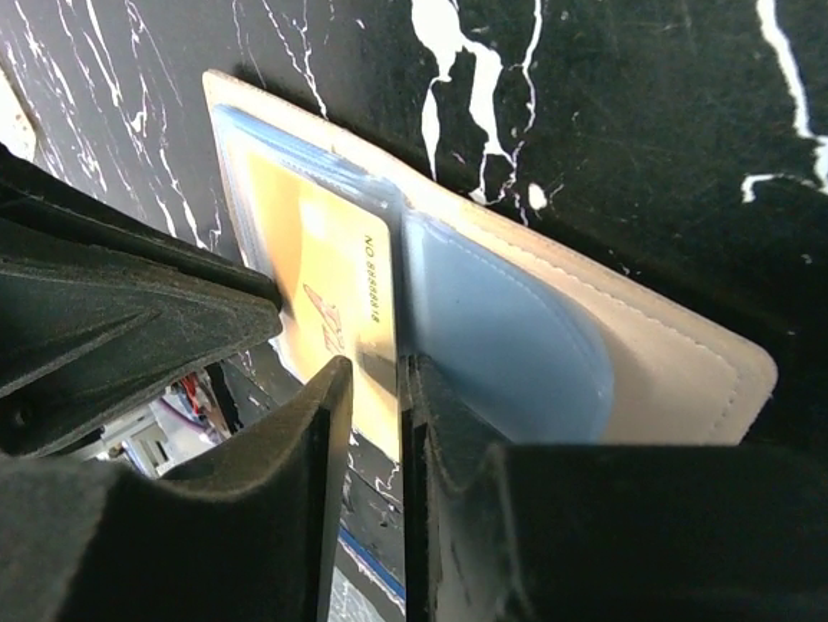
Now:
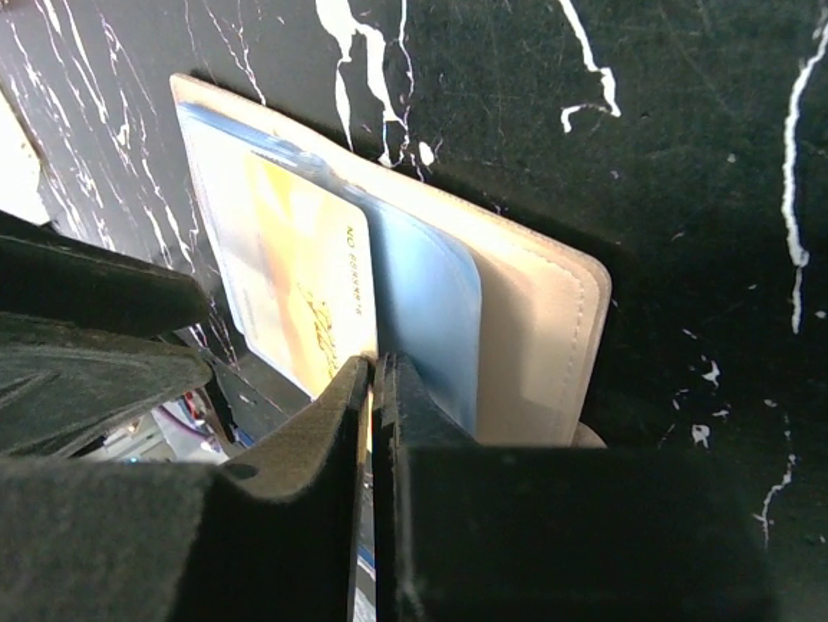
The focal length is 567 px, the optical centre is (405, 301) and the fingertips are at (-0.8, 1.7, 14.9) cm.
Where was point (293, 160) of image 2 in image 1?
[355, 184]
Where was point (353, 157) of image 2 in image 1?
[435, 187]
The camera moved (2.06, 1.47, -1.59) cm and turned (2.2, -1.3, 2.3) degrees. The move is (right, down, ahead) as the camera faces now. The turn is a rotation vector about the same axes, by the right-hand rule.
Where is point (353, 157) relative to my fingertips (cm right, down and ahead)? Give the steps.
Match in image 1: (435, 187)
Lens distortion: small
With the camera's turn undone = (435, 187) rotated by (-2.2, 1.3, -2.3) degrees = (444, 208)
Parallax in x = 444 - 353 = 91 px
Pixels from centre = 444 - 405 = 39 px
Depth = (focal length * move right - pixels from centre * move ahead) / parallax = (567 * 2.06 - 39 * (-1.59)) / 91 = (1168.02 - (-62.01)) / 91 = 1230.03 / 91 = 13.5 cm
Right of the camera = (x - centre x) * depth / focal length = (353 - 405) * 13.5 / 567 = -1.2 cm
Down from the camera = (y - centre y) * depth / focal length = (157 - 301) * 13.5 / 567 = -3.4 cm
Offset = (right, down, depth) - fingertips = (-1.2, -3.4, 13.5) - (-0.8, 1.7, 14.9) = (-0.4, -5.1, -1.4) cm
Would closing now pinch that exact spot? no
